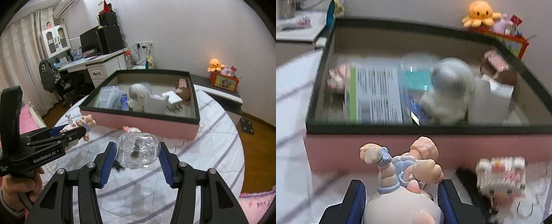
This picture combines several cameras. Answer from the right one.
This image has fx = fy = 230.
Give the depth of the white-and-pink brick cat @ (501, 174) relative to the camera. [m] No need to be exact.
0.18 metres.
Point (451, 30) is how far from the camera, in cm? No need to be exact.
37 centimetres.
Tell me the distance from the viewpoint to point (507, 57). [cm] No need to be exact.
36 centimetres.
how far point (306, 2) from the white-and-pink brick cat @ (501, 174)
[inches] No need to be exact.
56 inches.
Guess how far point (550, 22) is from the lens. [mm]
1304 millimetres.
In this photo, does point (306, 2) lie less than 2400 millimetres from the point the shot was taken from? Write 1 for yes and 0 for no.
1
